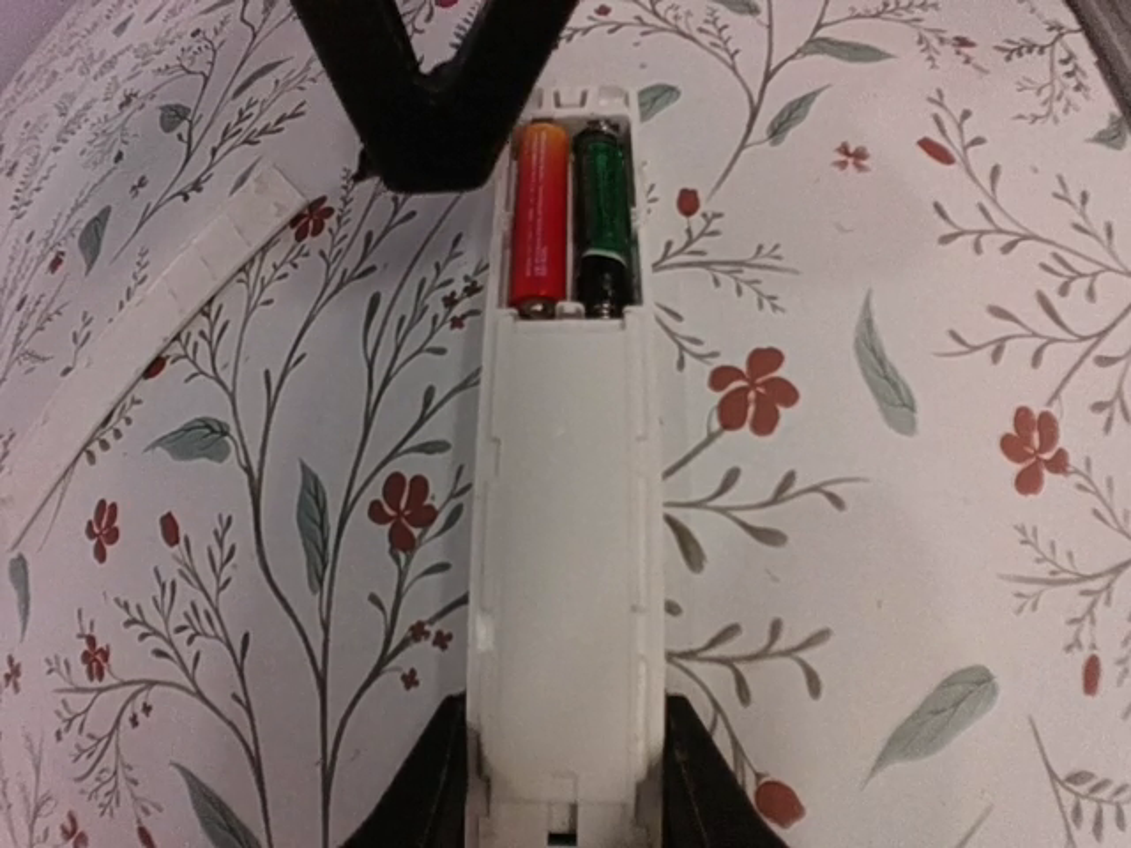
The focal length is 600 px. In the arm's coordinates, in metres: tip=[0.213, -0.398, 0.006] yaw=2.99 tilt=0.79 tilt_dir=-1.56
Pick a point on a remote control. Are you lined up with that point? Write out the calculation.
Remote control: pixel (566, 583)
Where the gripper would land if lowered vertically: (563, 722)
Error right in the image ≈ 0.003 m
Error up in the image ≈ 0.023 m
Image right, in the arm's axes = (cos(yaw), sin(yaw)) = (cos(2.99), sin(2.99)) = (-0.989, 0.151)
Image up, in the arm's axes = (-sin(yaw), cos(yaw)) = (-0.151, -0.989)
Move = error right × image right + error up × image up = 0.003 × (-0.989, 0.151) + 0.023 × (-0.151, -0.989) = (-0.006, -0.022) m
Target = tip + move = (0.213, -0.398) + (-0.006, -0.022) = (0.207, -0.420) m
Length of the move = √((-0.006)² + (-0.022)²) = 0.023 m
Lined up (within 0.02 m)? 0.023 ≥ 0.02, so no
